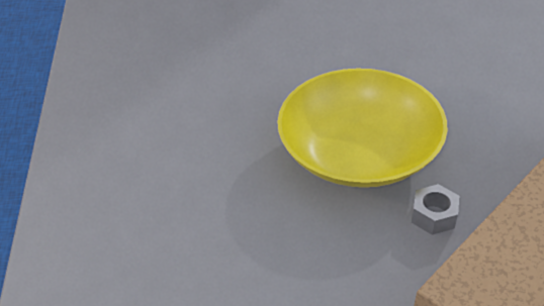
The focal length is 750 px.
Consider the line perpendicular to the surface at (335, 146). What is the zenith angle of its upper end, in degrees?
0
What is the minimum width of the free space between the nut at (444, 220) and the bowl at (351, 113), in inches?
0.5
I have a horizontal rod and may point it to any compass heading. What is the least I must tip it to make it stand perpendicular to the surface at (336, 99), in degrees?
46
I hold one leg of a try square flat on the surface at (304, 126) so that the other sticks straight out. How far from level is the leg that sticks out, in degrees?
51
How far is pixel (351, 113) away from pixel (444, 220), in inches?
5.6
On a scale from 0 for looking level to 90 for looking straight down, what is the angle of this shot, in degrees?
45
